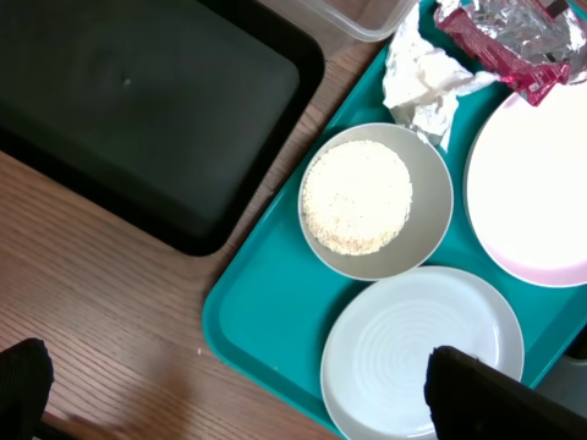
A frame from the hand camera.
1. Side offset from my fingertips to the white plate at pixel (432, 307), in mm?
About 175 mm to the right, I think.
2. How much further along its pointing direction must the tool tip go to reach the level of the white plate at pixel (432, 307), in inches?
It's 8.5 in.
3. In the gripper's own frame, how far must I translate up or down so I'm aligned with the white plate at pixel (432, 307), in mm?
Go 156 mm down.
